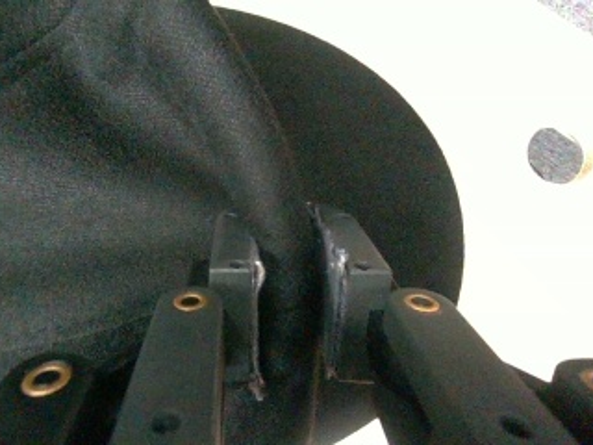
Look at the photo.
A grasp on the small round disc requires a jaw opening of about 45 mm.
